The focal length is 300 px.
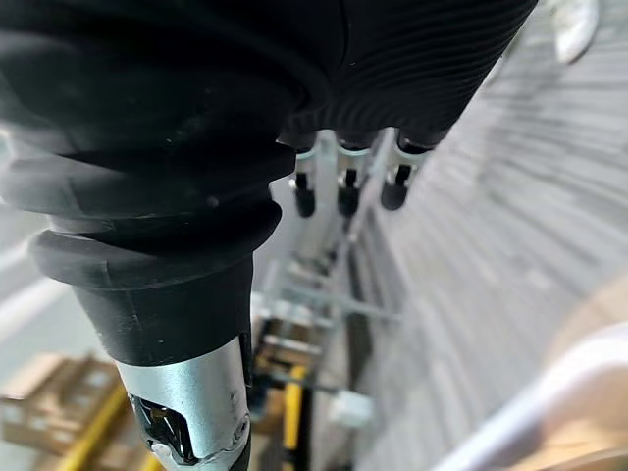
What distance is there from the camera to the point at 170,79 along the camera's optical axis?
4.2 centimetres

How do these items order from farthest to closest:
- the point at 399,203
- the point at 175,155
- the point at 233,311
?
1. the point at 399,203
2. the point at 233,311
3. the point at 175,155

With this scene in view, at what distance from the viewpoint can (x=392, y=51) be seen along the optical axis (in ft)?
0.198

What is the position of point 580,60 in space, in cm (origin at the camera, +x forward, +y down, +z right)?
(80.5, -52.1, 76.2)

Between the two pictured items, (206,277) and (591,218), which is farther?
(591,218)

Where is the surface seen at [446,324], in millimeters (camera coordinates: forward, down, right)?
(1008, 263, 477)

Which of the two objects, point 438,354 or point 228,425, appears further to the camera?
point 438,354

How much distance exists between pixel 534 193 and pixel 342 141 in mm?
938

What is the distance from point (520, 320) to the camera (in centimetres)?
75.9

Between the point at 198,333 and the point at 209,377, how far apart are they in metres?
0.013

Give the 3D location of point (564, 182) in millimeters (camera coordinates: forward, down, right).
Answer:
(759, -167, 664)

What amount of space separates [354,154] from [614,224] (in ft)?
2.608

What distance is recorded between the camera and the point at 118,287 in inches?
2.15

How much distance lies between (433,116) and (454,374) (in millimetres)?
1018

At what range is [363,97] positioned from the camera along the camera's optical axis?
7.5 cm

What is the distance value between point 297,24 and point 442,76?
4.1cm

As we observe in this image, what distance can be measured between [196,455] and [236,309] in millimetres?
35

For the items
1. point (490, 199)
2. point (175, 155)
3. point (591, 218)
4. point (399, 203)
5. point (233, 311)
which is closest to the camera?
point (175, 155)

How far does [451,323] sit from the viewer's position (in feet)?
3.242

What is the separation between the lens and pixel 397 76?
6.8 centimetres

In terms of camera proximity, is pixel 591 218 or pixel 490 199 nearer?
pixel 591 218

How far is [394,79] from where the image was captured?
6.9 centimetres

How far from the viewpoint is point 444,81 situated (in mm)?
72
